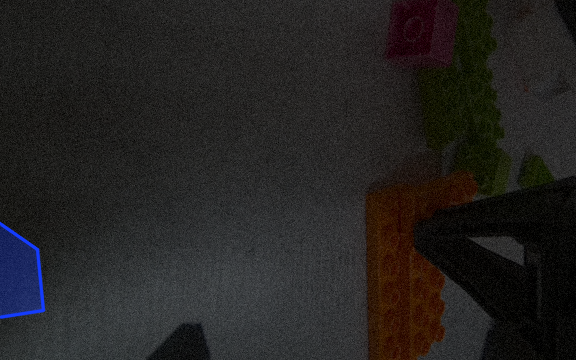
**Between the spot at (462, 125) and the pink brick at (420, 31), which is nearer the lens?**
the pink brick at (420, 31)

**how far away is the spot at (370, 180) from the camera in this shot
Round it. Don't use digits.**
twenty-one centimetres

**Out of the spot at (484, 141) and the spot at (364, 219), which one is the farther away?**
the spot at (484, 141)

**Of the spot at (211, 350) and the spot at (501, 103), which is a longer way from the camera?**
the spot at (501, 103)

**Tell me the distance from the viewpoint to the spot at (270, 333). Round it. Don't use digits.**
eighteen centimetres

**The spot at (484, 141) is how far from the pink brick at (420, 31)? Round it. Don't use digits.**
twelve centimetres

